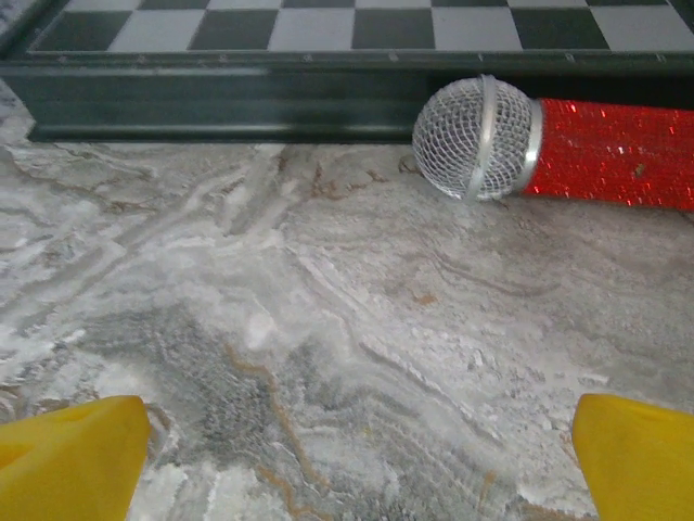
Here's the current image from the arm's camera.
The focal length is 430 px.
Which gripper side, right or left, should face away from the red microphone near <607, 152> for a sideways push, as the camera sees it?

left

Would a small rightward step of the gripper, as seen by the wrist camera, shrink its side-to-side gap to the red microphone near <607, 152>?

yes

